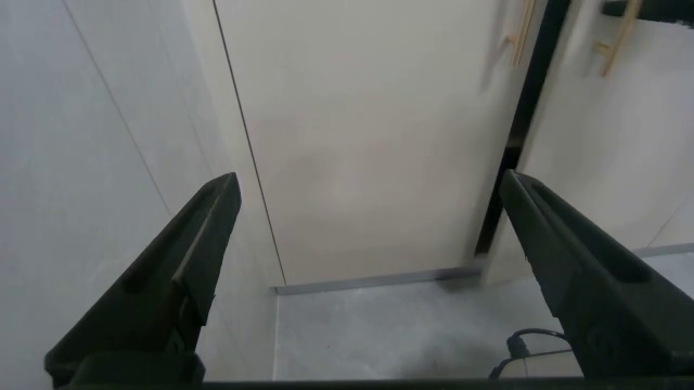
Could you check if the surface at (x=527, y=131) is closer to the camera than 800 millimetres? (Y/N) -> Y
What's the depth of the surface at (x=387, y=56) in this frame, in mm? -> 457
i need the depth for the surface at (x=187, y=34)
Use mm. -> 401
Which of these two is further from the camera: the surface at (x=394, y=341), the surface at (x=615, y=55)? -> surface at (x=394, y=341)
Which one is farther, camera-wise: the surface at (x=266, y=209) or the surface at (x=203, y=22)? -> surface at (x=266, y=209)
